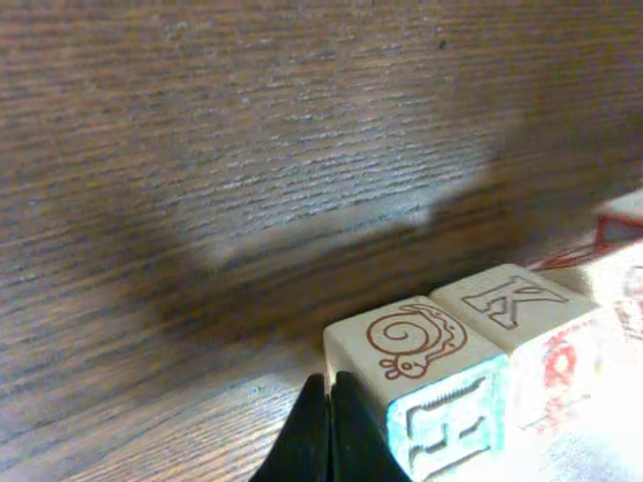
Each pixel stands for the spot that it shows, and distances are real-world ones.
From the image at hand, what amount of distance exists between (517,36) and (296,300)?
0.293 ft

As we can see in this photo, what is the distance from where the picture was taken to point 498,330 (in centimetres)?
9.7

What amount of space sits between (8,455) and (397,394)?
7.4 cm

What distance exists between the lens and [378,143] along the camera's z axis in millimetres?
101

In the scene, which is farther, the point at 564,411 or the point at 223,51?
the point at 564,411

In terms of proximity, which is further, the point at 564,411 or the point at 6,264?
the point at 564,411

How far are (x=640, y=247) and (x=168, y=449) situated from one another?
128 millimetres

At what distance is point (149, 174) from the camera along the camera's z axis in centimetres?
8.1

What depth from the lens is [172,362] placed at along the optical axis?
9.2 centimetres

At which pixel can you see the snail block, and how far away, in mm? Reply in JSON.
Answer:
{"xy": [421, 351], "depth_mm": 92}

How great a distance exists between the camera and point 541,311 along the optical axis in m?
0.10

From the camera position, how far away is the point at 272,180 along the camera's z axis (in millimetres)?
92

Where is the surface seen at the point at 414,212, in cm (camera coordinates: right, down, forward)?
(2.4, -0.7, 11.1)

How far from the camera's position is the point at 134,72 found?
0.07 metres

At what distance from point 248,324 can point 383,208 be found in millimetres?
42

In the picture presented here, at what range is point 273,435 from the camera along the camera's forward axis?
11.0 centimetres

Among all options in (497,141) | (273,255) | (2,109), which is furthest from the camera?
(497,141)

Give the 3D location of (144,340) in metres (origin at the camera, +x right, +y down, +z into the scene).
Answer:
(-0.036, 0.020, 0.088)
